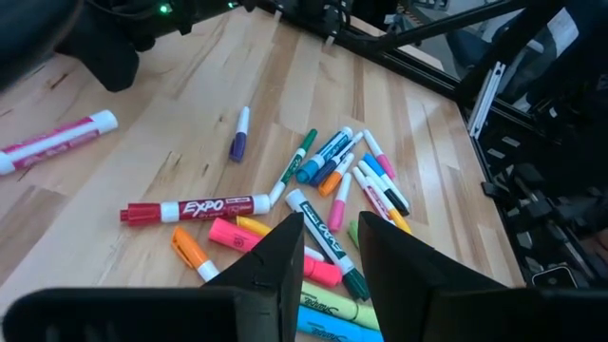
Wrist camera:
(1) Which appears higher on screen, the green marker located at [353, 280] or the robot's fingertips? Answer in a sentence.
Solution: In the picture, the robot's fingertips appear higher than the green marker located at [353, 280].
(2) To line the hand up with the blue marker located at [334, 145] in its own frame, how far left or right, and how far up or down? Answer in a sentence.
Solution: The in-plane displacement from the gripper axis to the blue marker located at [334, 145] amounts to 2.4 centimetres to the right and 4.2 centimetres down.
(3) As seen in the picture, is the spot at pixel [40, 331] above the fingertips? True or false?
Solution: False.
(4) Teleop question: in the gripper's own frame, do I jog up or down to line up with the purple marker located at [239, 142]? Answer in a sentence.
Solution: For pointing at the purple marker located at [239, 142], the required vertical shift in the end effector's frame is down.
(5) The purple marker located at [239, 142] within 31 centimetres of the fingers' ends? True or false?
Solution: True.
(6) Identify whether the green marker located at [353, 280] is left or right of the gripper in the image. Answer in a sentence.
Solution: The side of the gripper that the green marker located at [353, 280] is on is the right.
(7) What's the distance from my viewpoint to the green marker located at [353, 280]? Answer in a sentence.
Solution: The distance from the camera to the green marker located at [353, 280] is 28.0 centimetres.
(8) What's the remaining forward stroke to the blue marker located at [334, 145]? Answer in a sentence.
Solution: Only counting the approach direction, the blue marker located at [334, 145] is forward of the fingertip plane by 27.4 centimetres.
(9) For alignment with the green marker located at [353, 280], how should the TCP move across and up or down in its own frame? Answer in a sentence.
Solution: To line the gripper up with the green marker located at [353, 280] in its own frame, it should move 3.3 centimetres to the right and 13.2 centimetres down.
